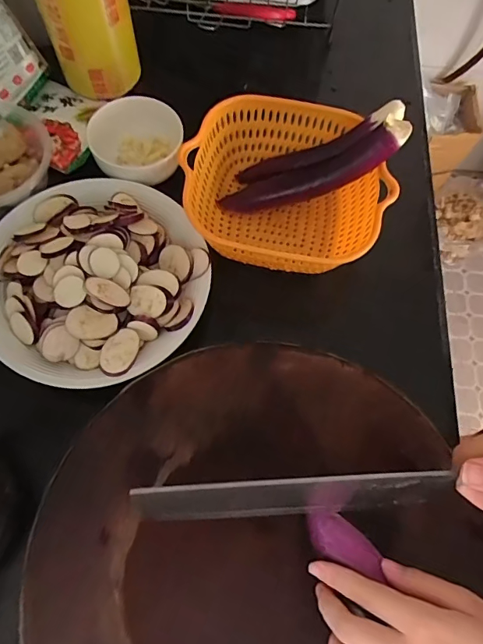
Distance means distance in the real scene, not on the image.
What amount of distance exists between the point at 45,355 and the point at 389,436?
0.320 meters

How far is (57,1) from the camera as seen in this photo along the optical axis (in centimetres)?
45.6

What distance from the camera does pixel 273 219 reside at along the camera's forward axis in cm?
51.6

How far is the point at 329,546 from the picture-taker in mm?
328

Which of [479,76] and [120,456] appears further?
[479,76]

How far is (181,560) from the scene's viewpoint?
0.349 m

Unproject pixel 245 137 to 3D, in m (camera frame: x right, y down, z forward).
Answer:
(0.004, -0.212, 0.515)

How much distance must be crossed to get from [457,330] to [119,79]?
3.699ft

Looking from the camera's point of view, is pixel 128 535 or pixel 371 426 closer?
pixel 128 535

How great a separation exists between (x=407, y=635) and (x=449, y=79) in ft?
4.329

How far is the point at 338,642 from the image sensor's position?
0.955 ft

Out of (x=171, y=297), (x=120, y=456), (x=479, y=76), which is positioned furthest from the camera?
(x=479, y=76)

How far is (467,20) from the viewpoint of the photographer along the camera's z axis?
101.2 centimetres

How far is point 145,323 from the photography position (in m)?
0.419

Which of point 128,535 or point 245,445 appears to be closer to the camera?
point 128,535

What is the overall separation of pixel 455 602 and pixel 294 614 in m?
0.116

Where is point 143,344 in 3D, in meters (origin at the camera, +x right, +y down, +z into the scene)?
(-0.095, 0.022, 0.437)

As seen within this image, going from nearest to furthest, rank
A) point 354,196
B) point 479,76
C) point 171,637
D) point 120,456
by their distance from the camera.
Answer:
point 171,637 → point 120,456 → point 354,196 → point 479,76

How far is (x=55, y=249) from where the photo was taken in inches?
15.94

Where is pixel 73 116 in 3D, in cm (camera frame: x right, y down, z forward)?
(-20.1, -24.6, 53.5)

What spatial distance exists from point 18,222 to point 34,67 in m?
0.220

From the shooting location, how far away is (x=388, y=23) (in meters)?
0.748

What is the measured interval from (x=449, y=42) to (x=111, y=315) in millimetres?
1122
